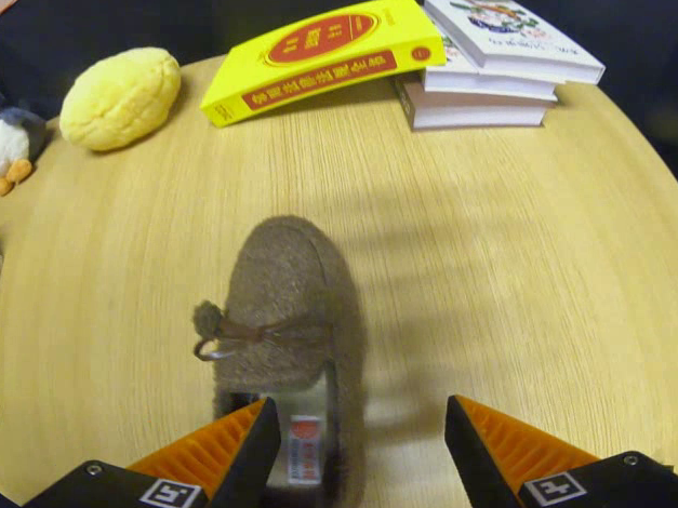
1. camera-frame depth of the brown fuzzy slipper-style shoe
0.179 m
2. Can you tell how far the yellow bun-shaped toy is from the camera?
0.310 m
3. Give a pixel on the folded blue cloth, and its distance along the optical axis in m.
can't see any folded blue cloth
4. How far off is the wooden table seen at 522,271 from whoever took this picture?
0.242 m
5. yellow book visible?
yes
